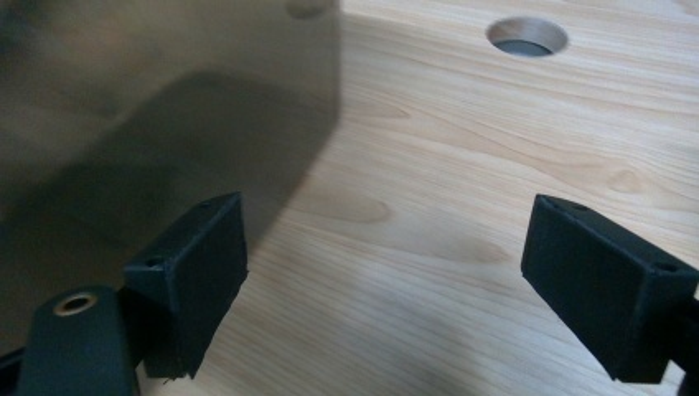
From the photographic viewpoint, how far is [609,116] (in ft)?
0.60

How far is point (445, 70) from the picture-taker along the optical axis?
0.22 m

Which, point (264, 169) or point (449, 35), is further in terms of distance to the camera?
point (449, 35)

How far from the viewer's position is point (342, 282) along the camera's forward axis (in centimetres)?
14.1

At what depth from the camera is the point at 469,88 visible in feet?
0.67

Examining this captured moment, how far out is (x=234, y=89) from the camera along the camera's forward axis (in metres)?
0.22

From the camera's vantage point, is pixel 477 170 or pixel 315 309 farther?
pixel 477 170

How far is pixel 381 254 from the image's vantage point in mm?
146

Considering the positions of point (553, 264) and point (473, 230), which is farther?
point (473, 230)

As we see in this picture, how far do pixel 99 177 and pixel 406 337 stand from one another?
0.17 m

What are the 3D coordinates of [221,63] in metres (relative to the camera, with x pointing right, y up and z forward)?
(-0.086, 0.091, 0.241)

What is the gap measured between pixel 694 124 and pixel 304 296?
204 mm

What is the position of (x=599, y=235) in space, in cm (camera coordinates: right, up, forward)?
(5.0, -0.7, 7.1)

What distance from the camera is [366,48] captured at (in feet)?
0.78

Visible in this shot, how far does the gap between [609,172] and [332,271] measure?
0.13m

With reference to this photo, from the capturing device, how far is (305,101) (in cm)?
20.9

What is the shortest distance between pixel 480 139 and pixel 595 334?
4.88 inches

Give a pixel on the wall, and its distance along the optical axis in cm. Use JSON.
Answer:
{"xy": [165, 99], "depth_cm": 22.2}
